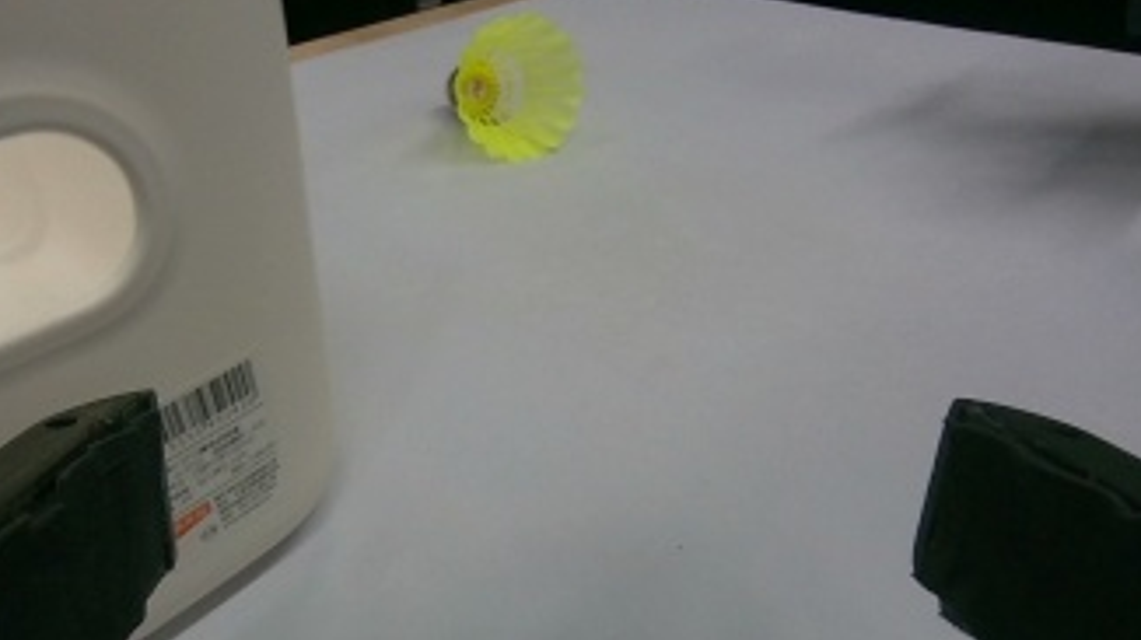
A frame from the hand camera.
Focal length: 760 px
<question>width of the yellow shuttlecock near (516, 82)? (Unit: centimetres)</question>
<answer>6.4 centimetres.</answer>
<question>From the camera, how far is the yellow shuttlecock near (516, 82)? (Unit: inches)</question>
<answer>14.4 inches.</answer>
